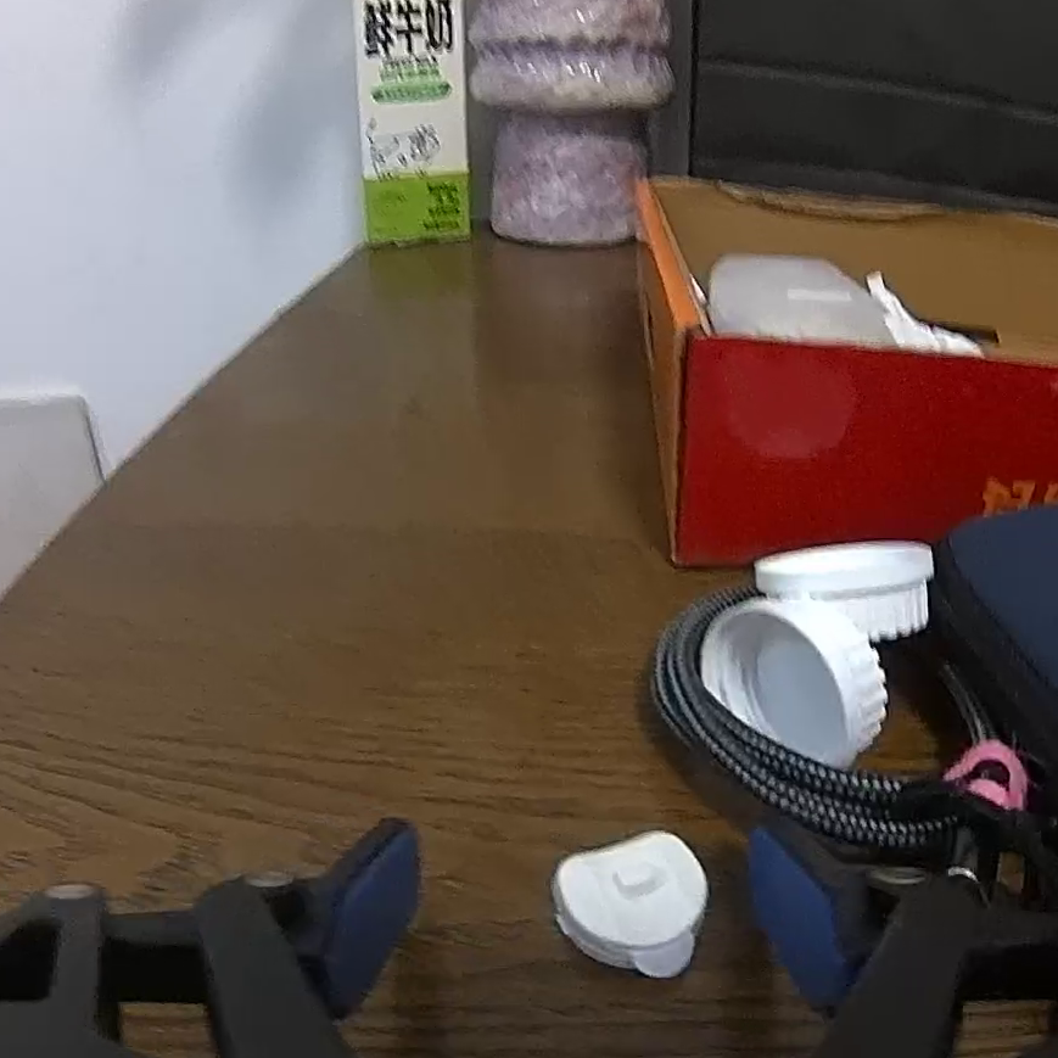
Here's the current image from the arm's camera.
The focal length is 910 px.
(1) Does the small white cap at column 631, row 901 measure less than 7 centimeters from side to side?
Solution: Yes
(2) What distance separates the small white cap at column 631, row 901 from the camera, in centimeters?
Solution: Somewhere near 16.2 centimeters.
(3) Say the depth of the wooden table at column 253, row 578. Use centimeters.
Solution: Maybe 26.3 centimeters.
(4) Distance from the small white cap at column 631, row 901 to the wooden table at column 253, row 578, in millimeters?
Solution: Estimated: 161 millimeters.
